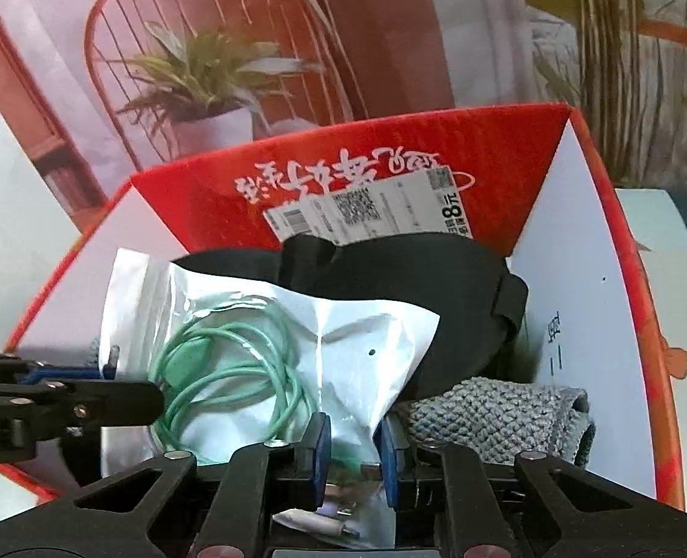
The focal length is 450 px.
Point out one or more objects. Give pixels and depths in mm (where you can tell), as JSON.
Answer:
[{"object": "grey knitted cloth", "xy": [497, 410]}, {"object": "black eye mask", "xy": [437, 282], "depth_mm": 201}, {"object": "red box", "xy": [576, 289], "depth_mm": 168}, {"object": "clear plastic bag", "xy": [328, 342]}]

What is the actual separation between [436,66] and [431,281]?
0.348 metres

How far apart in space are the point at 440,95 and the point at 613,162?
0.701 ft

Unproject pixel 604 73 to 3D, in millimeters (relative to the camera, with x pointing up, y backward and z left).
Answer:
(219, -378, -266)

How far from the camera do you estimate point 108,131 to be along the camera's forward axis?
671 mm

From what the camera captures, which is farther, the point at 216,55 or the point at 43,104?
the point at 43,104

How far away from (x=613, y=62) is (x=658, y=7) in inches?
3.30

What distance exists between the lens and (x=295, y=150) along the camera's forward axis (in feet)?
0.883

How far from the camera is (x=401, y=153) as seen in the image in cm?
25.3

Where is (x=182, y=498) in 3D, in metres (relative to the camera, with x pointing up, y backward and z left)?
(-0.040, -0.073, 0.030)

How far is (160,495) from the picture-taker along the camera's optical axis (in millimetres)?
69

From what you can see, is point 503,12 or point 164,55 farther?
point 164,55

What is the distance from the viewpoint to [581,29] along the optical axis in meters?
0.357

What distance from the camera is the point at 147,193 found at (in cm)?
32.0

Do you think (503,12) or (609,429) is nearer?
(609,429)

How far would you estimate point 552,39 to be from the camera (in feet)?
1.243

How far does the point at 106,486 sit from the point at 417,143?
22.6cm

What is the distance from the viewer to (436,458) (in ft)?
0.292
